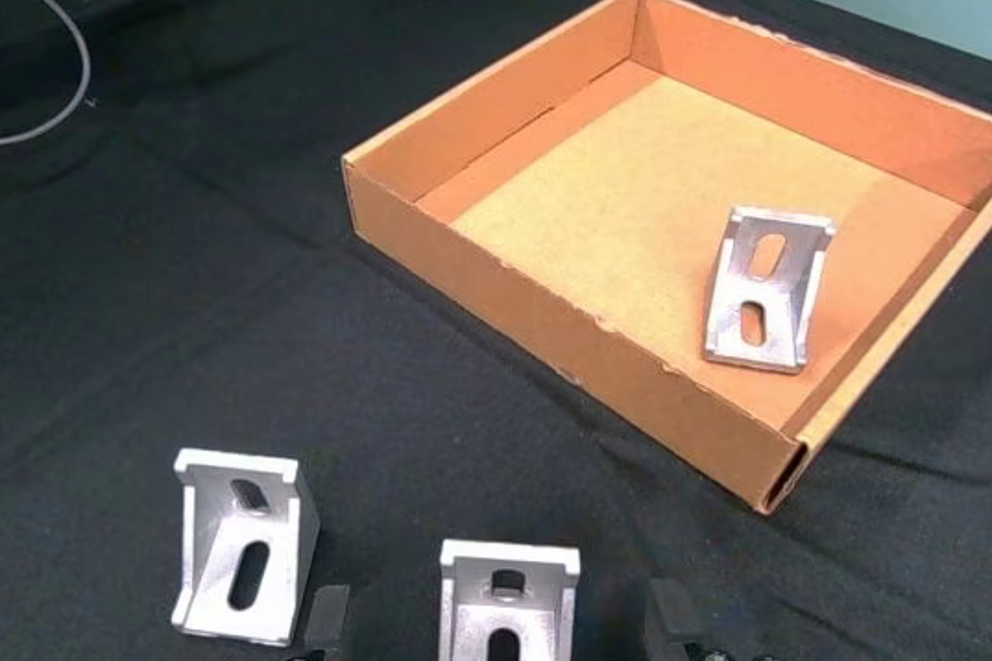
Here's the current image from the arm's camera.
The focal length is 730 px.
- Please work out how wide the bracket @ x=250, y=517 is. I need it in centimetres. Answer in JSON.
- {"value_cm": 3.7}
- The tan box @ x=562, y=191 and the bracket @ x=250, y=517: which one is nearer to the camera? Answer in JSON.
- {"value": "bracket"}
